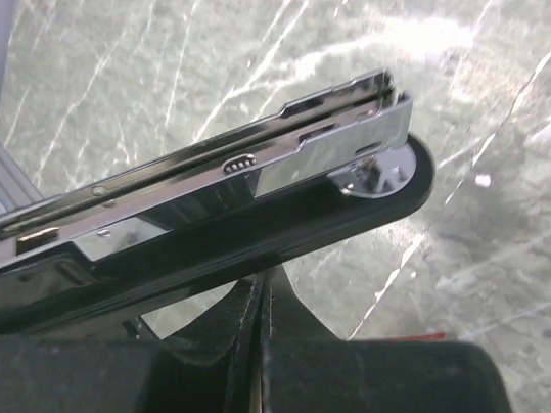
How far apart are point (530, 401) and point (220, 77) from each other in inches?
10.51

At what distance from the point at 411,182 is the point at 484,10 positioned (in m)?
0.133

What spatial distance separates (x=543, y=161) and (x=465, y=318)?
0.281ft

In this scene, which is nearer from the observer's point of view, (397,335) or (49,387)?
(49,387)

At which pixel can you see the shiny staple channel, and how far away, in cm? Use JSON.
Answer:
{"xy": [254, 159], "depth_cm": 9.9}

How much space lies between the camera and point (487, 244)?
0.642 feet

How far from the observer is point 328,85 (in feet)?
0.787

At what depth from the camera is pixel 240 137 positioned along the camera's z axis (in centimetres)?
10.5

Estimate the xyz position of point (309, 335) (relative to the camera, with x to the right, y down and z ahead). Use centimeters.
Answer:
(0.7, 2.6, 7.9)

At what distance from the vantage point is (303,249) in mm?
112

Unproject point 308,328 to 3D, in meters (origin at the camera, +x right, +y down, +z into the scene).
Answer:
(0.007, 0.026, 0.083)

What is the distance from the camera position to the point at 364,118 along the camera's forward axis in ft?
0.325

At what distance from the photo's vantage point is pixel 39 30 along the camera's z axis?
1.412ft

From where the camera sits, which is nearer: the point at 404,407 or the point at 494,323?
the point at 404,407

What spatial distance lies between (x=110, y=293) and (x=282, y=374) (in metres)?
0.089

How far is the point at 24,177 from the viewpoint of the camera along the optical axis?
1.576 ft

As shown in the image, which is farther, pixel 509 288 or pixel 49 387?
pixel 509 288

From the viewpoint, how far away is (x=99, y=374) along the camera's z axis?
0.032m
